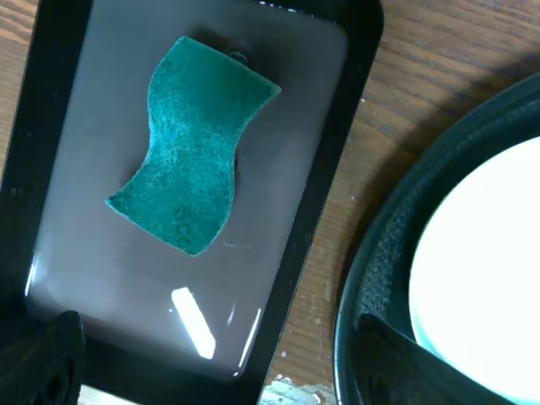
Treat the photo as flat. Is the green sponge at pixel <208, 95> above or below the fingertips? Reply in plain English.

The green sponge at pixel <208, 95> appears above the fingertips in the photo.

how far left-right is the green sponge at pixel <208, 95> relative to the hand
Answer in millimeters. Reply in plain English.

The lateral offset of the green sponge from the gripper fingertips is 5mm left.

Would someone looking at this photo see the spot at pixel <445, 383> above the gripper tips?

No.

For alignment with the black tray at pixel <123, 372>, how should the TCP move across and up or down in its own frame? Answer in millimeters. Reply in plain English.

Pointing the fingers straight at the black tray at pixel <123, 372> calls for a shift of 63mm left and 138mm down.

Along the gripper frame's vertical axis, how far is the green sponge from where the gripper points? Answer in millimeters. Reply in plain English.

Viewed through the wrist-mounted camera, the green sponge is displaced vertically from the gripper's boresight by 36mm up.

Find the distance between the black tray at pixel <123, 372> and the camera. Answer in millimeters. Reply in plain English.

The black tray at pixel <123, 372> has a depth from the camera of 245mm.

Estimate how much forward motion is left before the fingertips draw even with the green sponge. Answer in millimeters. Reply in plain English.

Ignoring sideways offset, the green sponge is ahead of the fingertips along the approach axis by 145mm.

